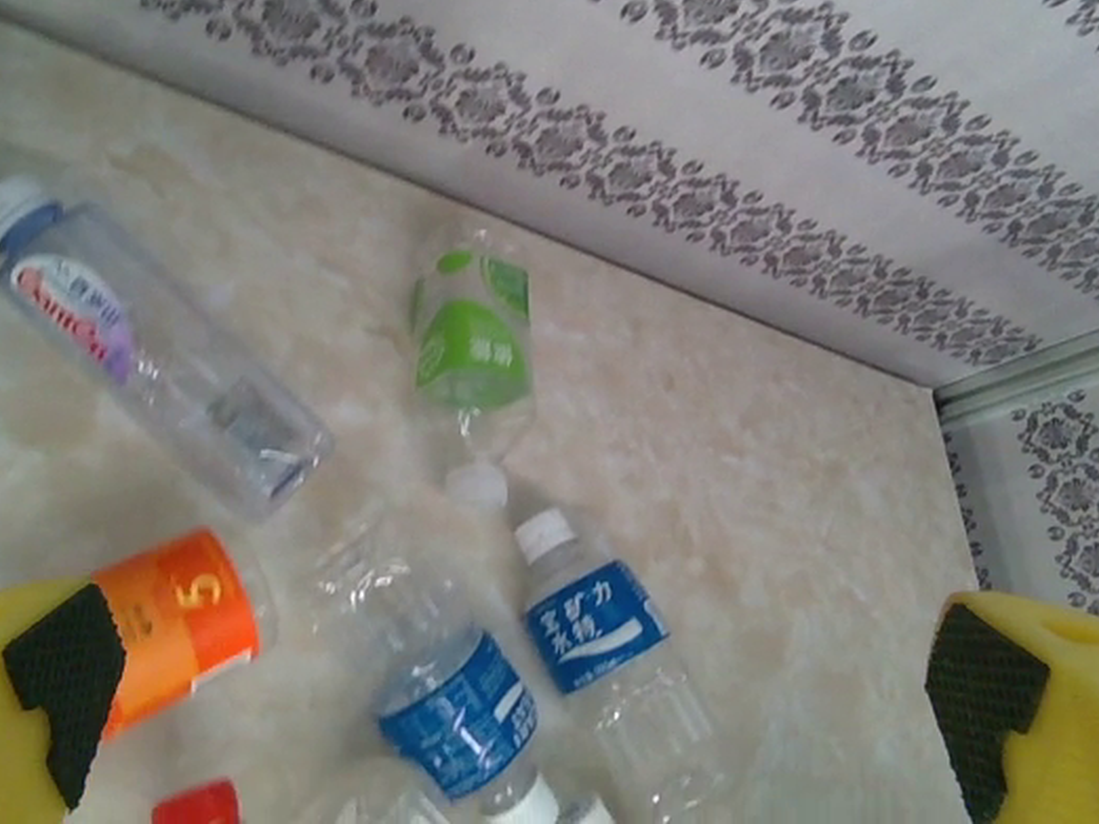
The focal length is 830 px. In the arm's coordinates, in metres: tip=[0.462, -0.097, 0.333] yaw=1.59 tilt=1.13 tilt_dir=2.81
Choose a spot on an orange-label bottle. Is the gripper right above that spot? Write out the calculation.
Orange-label bottle: at (173, 614)
Going straight down, the gripper lands at: (32, 768)
Offset right in the picture ~ 0.023 m
Offset up in the picture ~ 0.049 m
Picture right, in the arm's axes = (cos(yaw), sin(yaw)) = (cos(1.59), sin(1.59)) = (-0.019, 1.000)
Picture up, in the arm's axes = (-sin(yaw), cos(yaw)) = (-1.000, -0.019)
Move = offset right * picture right + offset up * picture up = 0.023 * (-0.019, 1.000) + 0.049 * (-1.000, -0.019) = (-0.049, 0.022) m
Target = tip + move = (0.462, -0.097) + (-0.049, 0.022) = (0.413, -0.075) m
Length of the move = sqrt((-0.049)**2 + 0.022**2) = 0.054 m
Lined up (within 0.02 m)? 0.054 >= 0.02, so no
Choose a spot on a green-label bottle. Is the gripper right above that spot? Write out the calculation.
Green-label bottle: at (470, 342)
Going straight down, the gripper lands at: (32, 768)
Offset right in the picture ~ 0.143 m
Offset up in the picture ~ 0.206 m
Picture right, in the arm's axes = (cos(yaw), sin(yaw)) = (cos(1.59), sin(1.59)) = (-0.019, 1.000)
Picture up, in the arm's axes = (-sin(yaw), cos(yaw)) = (-1.000, -0.019)
Move = offset right * picture right + offset up * picture up = 0.143 * (-0.019, 1.000) + 0.206 * (-1.000, -0.019) = (-0.209, 0.139) m
Target = tip + move = (0.462, -0.097) + (-0.209, 0.139) = (0.253, 0.042) m
Length of the move = sqrt((-0.209)**2 + 0.139**2) = 0.251 m
Lined up (within 0.02 m)? 0.251 >= 0.02, so no
